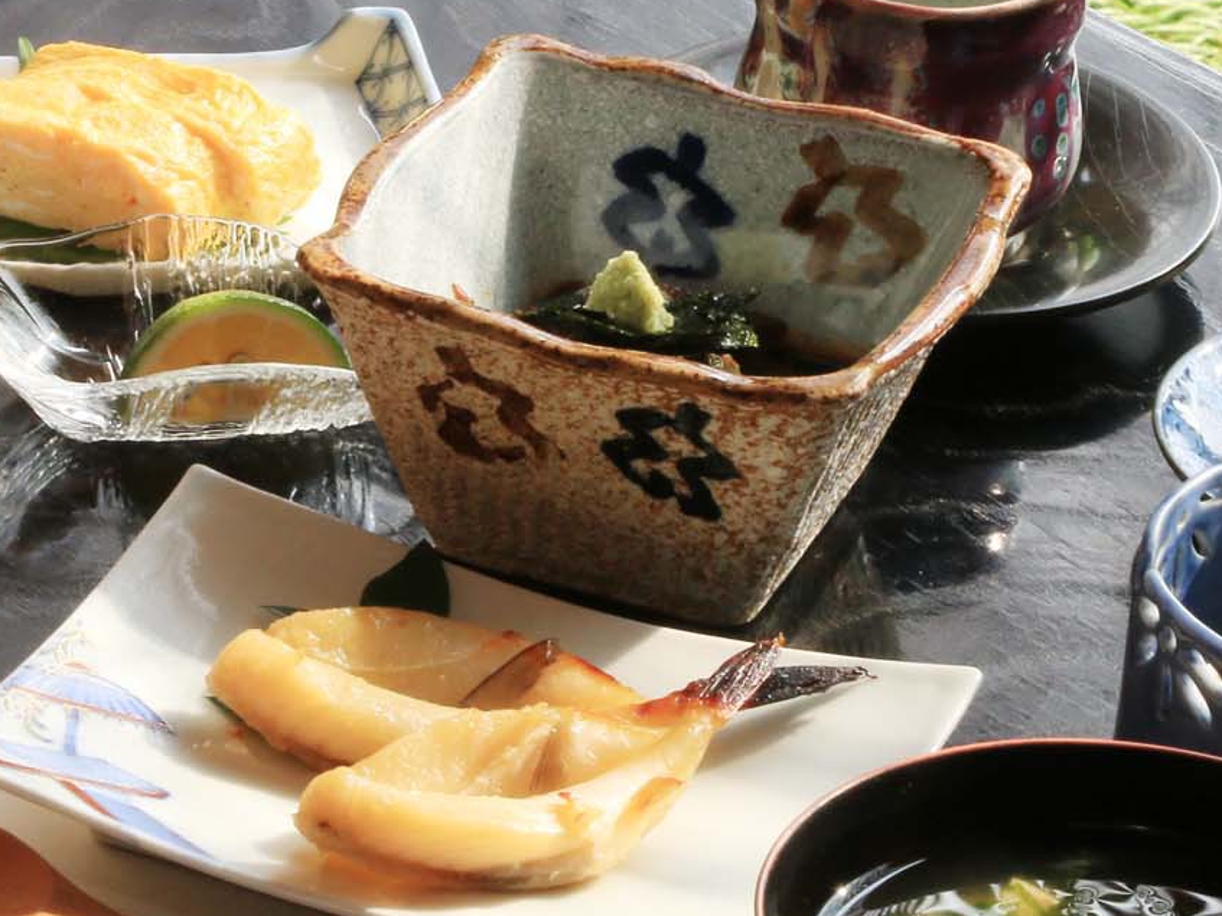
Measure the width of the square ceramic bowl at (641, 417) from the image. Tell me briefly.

5.3 inches

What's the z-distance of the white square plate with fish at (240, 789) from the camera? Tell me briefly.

Roughly 26.2 inches from the viewpoint.

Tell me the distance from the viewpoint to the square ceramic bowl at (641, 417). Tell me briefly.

Around 28.0 inches.

